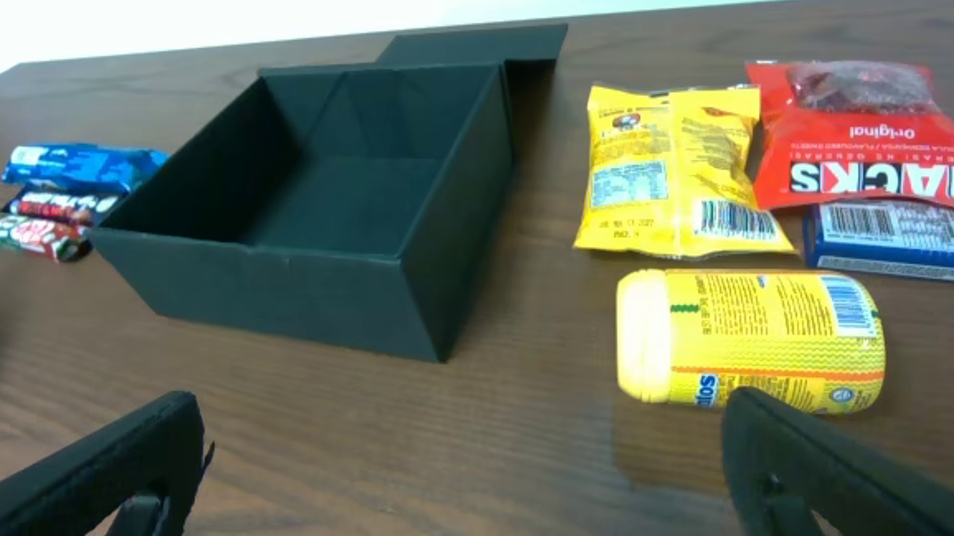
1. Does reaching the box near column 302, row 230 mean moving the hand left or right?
Going by the photo, left.
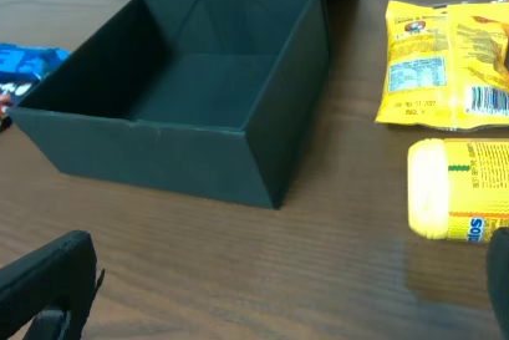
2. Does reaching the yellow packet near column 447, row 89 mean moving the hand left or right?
Going by the photo, right.
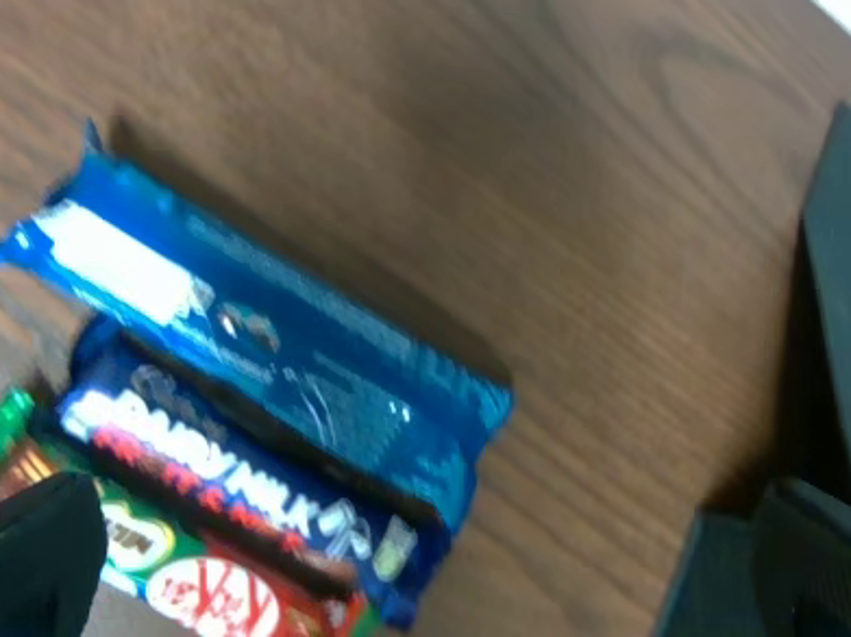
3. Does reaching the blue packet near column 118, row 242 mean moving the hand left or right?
Going by the photo, left.
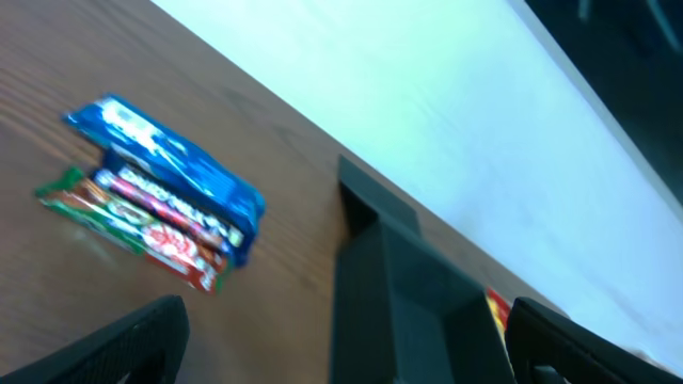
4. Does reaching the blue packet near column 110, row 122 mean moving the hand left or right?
Going by the photo, left.
